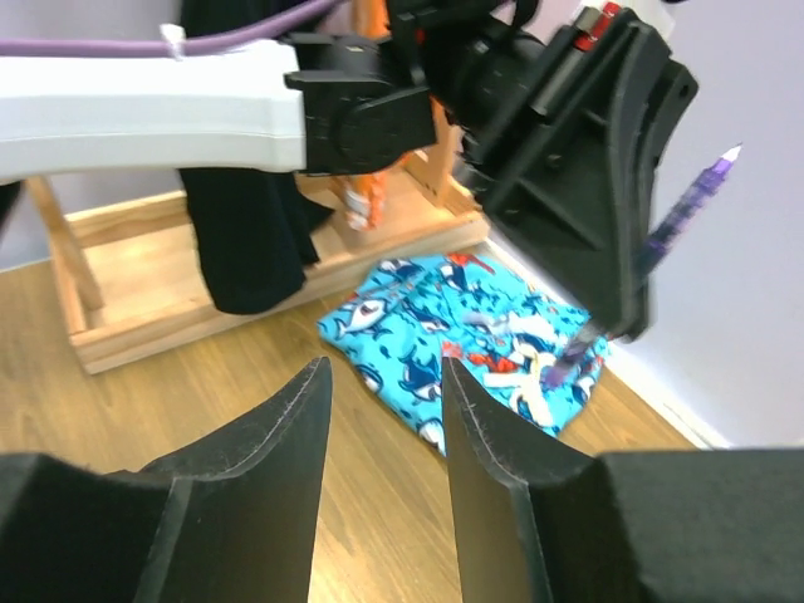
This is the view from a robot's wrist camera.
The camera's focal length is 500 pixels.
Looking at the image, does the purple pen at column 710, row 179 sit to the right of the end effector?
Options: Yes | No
Yes
